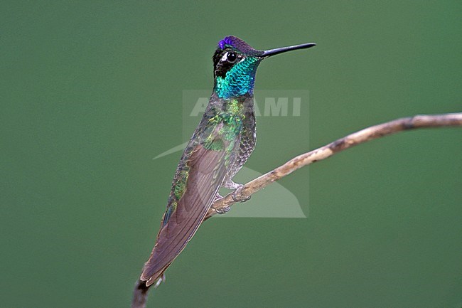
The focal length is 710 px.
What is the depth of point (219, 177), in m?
0.30
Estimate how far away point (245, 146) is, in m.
0.31
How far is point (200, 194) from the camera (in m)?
0.29
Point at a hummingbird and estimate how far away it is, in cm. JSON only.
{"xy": [212, 151], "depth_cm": 30.4}
